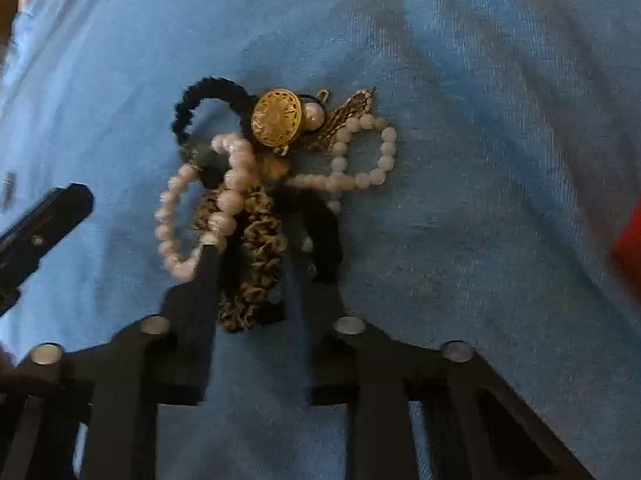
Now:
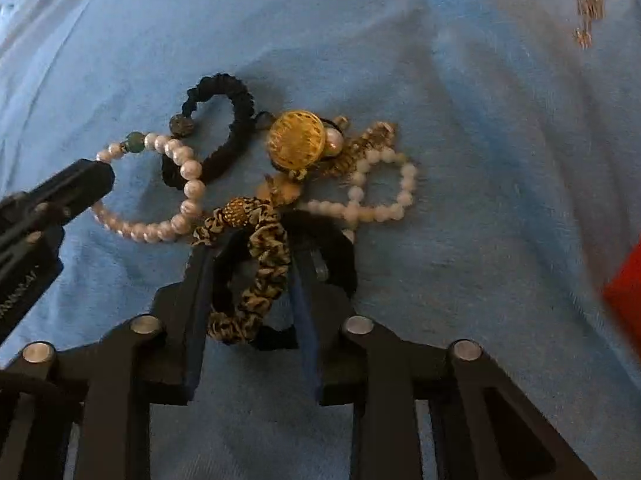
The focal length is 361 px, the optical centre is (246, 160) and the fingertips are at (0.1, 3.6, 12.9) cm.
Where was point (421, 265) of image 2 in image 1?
[406, 229]
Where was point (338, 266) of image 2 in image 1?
[323, 243]
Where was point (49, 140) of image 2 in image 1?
[75, 150]
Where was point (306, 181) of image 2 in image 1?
[290, 156]
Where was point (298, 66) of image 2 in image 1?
[281, 49]
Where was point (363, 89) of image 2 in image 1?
[342, 61]
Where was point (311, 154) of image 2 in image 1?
[291, 130]
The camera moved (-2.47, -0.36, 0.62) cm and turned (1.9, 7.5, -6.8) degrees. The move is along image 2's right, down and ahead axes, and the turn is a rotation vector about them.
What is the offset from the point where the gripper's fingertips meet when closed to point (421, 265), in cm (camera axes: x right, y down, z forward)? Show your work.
In image 1: (406, 229)
Lens distortion: too large to triangulate
Depth by eye ~ 11.1 cm
Right of the camera ~ 6.0 cm
Down from the camera ~ 3.6 cm
Offset = (right, down, depth) - fingertips = (6.0, 3.6, 11.1) - (0.1, 3.6, 12.9) = (5.9, 0.0, -1.8) cm
Would the fingertips close on that exact spot? no
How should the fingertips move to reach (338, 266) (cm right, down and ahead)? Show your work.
In image 1: (323, 243)
Lens distortion: small
Corrected for the turn = (323, 243) rotated by (-1.9, -7.5, 6.8) degrees = (264, 260)
Disparity in x = 264 - 338 = -74 px
Pixels from centre = 264 - 246 = 18 px
Depth = (focal length * move right - pixels from centre * move ahead) / disparity = (361 * (-2.47) - 18 * 0.62) / (-74) = (-891.67 - 11.16) / (-74) = -902.83 / (-74) = 12.2 cm
Right of the camera ~ 3.3 cm
Down from the camera ~ 3.8 cm
Offset = (right, down, depth) - fingertips = (3.3, 3.8, 12.2) - (0.1, 3.6, 12.9) = (3.2, 0.2, -0.7) cm
Would the fingertips close on that exact spot? maybe
